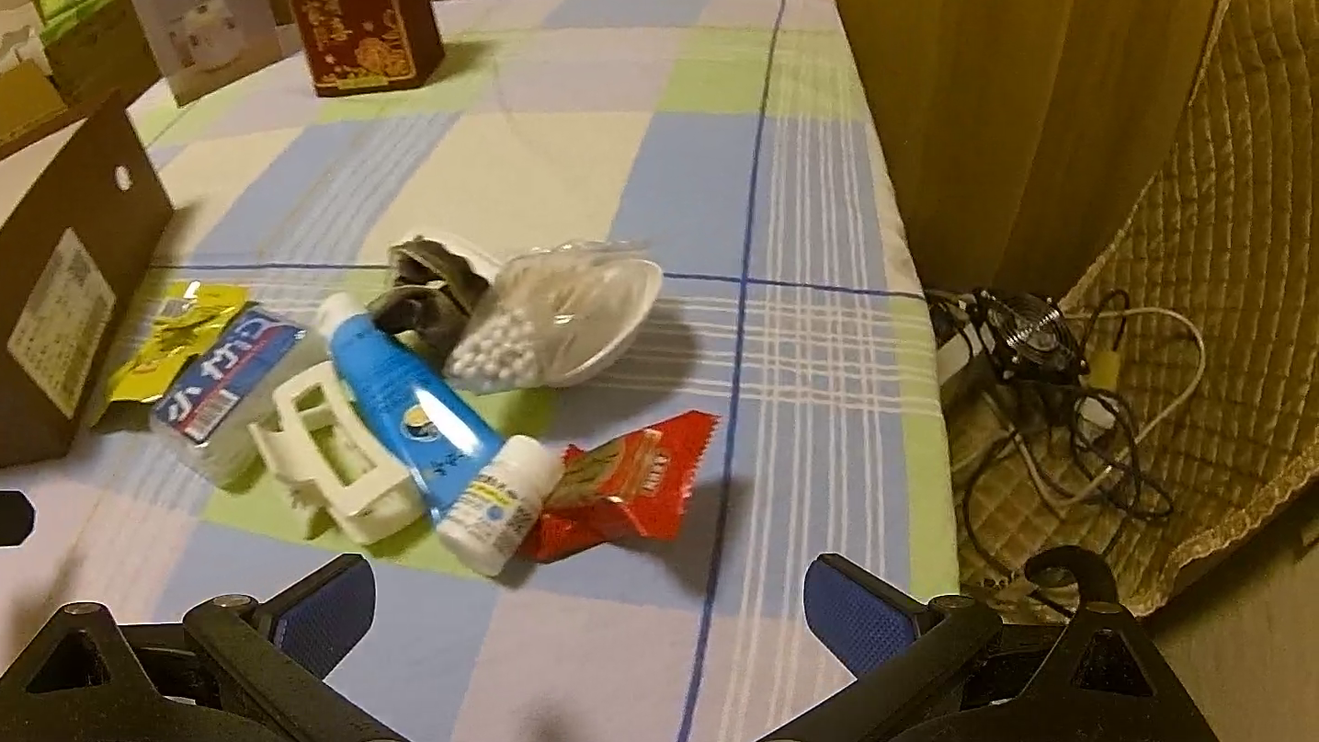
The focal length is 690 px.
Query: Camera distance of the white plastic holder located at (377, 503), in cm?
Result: The camera is 24.8 cm from the white plastic holder located at (377, 503).
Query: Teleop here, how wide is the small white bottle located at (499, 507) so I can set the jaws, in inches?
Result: Close to 1.0 in.
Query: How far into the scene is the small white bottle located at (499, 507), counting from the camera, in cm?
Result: About 23.9 cm.
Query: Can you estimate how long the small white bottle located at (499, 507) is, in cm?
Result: 5.1 cm.
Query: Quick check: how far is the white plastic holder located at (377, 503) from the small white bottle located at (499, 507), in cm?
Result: 4.8 cm or so.
